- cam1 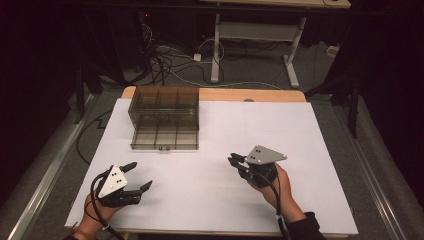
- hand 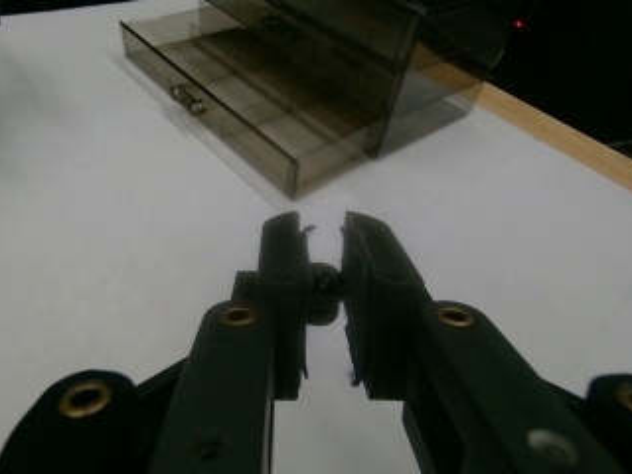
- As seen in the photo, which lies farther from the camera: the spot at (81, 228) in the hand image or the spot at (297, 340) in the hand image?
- The spot at (81, 228) in the hand image
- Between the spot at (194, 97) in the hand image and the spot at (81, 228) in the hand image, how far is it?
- Approximately 12.9 cm
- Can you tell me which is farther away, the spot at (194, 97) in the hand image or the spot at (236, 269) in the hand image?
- The spot at (194, 97) in the hand image
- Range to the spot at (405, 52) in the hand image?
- Approximately 26.2 cm
